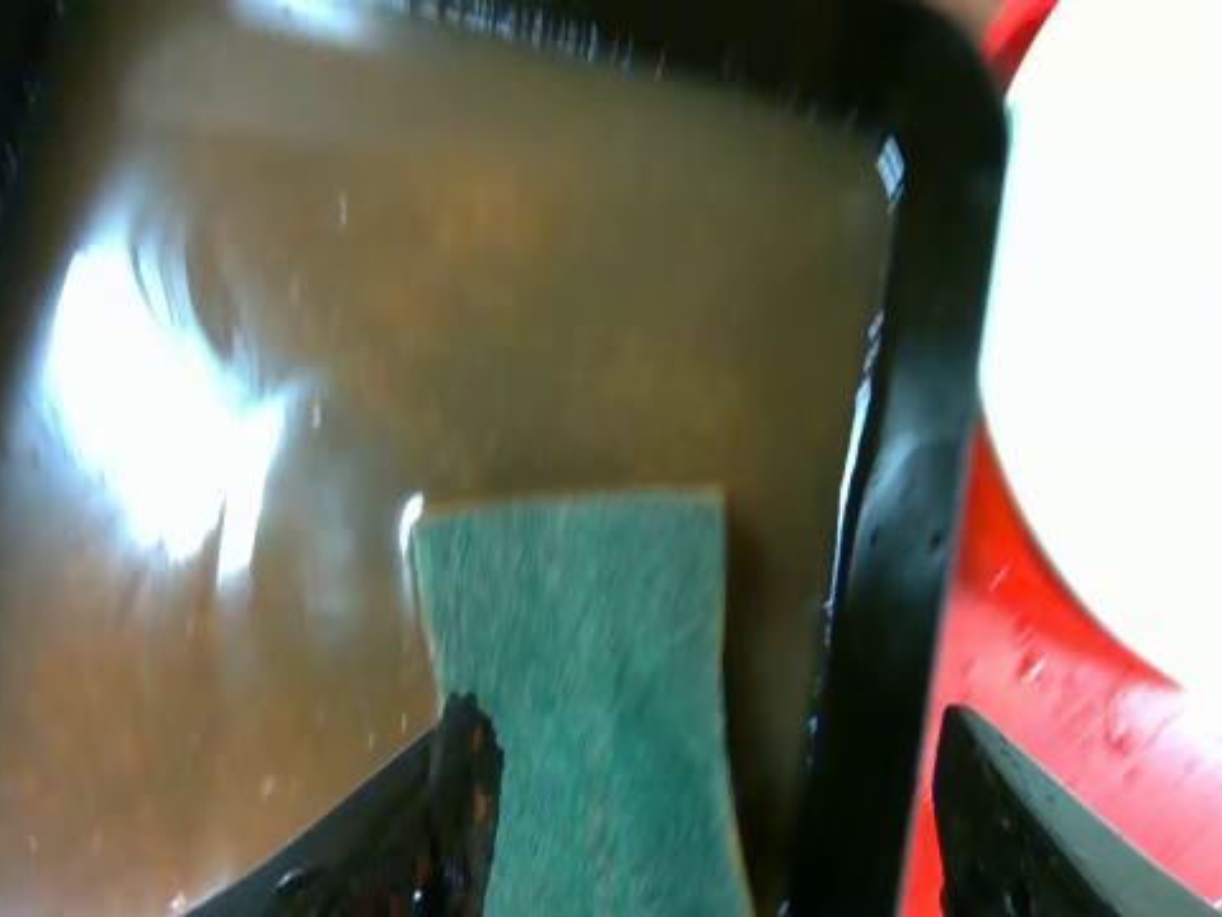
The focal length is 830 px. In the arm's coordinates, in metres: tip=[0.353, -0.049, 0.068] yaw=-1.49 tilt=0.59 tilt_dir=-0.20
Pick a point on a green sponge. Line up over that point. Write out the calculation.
Green sponge: at (571, 584)
Spot straight below the gripper: (650, 673)
Gap right in the image ~ -0.016 m
Gap up in the image ~ 0.017 m
Image right, in the arm's axes = (cos(yaw), sin(yaw)) = (cos(-1.49), sin(-1.49)) = (0.081, -0.997)
Image up, in the arm's axes = (-sin(yaw), cos(yaw)) = (0.997, 0.081)
Move = gap right * image right + gap up * image up = -0.016 * (0.081, -0.997) + 0.017 * (0.997, 0.081) = (0.016, 0.017) m
New position = tip + move = (0.353, -0.049) + (0.016, 0.017) = (0.369, -0.032) m
Distance to move = sqrt(0.016**2 + 0.017**2) = 0.023 m
Already lined up (within 0.02 m)? 0.023 >= 0.02, so no
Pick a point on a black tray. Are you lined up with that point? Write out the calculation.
Black tray: at (864, 62)
Spot straight below the gripper: (650, 673)
Gap right in the image ~ 0.039 m
Gap up in the image ~ 0.120 m
Image right, in the arm's axes = (cos(yaw), sin(yaw)) = (cos(-1.49), sin(-1.49)) = (0.081, -0.997)
Image up, in the arm's axes = (-sin(yaw), cos(yaw)) = (0.997, 0.081)
Move = gap right * image right + gap up * image up = 0.039 * (0.081, -0.997) + 0.120 * (0.997, 0.081) = (0.123, -0.029) m
New position = tip + move = (0.353, -0.049) + (0.123, -0.029) = (0.476, -0.078) m
Distance to move = sqrt(0.123**2 + (-0.029)**2) = 0.126 m
Lined up (within 0.02 m)? 0.126 >= 0.02, so no
